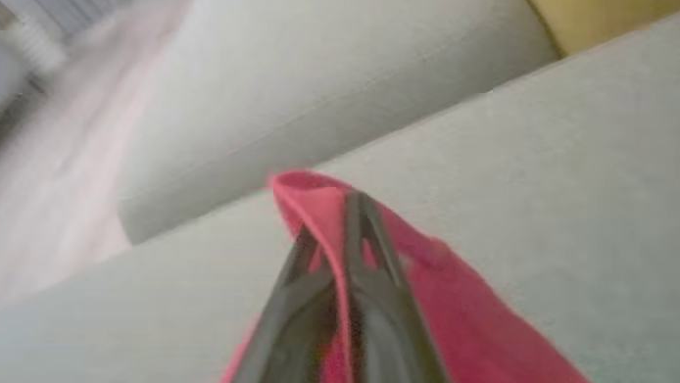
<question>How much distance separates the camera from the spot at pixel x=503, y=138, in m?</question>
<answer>Approximately 0.285 m.</answer>
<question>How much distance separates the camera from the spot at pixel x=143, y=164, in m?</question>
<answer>Approximately 0.611 m.</answer>
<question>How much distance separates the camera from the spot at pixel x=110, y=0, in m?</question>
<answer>Approximately 3.642 m.</answer>
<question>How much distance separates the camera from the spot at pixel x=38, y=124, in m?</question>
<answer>Approximately 2.505 m.</answer>
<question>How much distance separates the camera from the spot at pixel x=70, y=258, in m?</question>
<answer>Approximately 1.325 m.</answer>
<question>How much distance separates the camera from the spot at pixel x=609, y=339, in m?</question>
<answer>Approximately 0.183 m.</answer>
